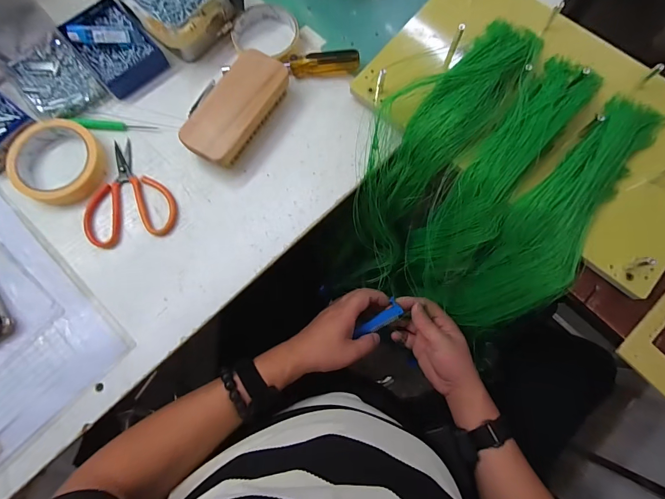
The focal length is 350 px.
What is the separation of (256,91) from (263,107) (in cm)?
1.9

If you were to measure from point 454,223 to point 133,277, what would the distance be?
367 mm

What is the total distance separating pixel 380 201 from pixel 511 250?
16.2 cm

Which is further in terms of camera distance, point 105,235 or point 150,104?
point 150,104

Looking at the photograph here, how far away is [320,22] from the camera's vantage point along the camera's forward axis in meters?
0.458

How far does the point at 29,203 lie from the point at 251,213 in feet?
0.822

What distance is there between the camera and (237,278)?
1.255 feet

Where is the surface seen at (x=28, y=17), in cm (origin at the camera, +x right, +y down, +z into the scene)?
(-37.3, -28.5, 42.4)

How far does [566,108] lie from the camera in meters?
0.363

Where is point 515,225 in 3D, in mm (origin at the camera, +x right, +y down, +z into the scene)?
(201, -26, 381)

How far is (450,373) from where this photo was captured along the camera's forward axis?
43.4 centimetres

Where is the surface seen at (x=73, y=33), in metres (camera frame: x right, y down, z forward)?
(-0.315, -0.263, 0.420)

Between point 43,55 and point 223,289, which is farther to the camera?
point 43,55

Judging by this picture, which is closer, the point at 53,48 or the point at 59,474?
the point at 59,474

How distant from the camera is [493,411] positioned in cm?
41.6

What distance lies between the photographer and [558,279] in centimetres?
37.4

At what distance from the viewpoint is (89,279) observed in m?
0.384

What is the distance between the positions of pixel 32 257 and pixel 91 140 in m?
0.146

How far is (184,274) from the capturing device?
0.381 m

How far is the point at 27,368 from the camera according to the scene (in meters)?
0.364

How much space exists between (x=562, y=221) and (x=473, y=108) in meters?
0.152
